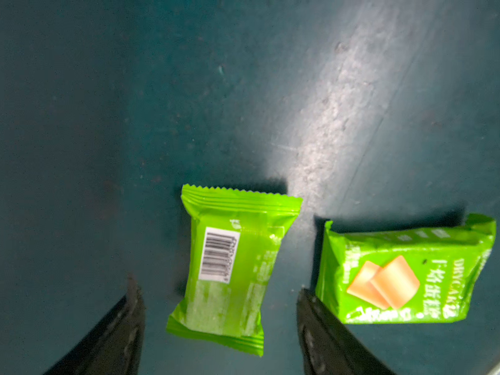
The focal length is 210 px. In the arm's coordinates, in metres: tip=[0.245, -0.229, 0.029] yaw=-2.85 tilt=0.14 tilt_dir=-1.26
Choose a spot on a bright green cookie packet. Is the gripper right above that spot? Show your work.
Bright green cookie packet: at (229, 265)
Spot straight below the gripper: (221, 293)
Gap right in the picture ≈ 0.003 m
Gap up in the picture ≈ 0.015 m
Picture right, in the arm's axes = (cos(yaw), sin(yaw)) = (cos(-2.85), sin(-2.85)) = (-0.958, -0.287)
Picture up, in the arm's axes = (-sin(yaw), cos(yaw)) = (0.287, -0.958)
Move = gap right · picture right + gap up · picture up = 0.003 · (-0.958, -0.287) + 0.015 · (0.287, -0.958) = (0.001, -0.015) m
New position = tip + move = (0.245, -0.229) + (0.001, -0.015) = (0.246, -0.244) m
Distance to move = √(0.001² + (-0.015)²) = 0.015 m
Lined up (within 0.02 m)? 0.015 < 0.02, so yes
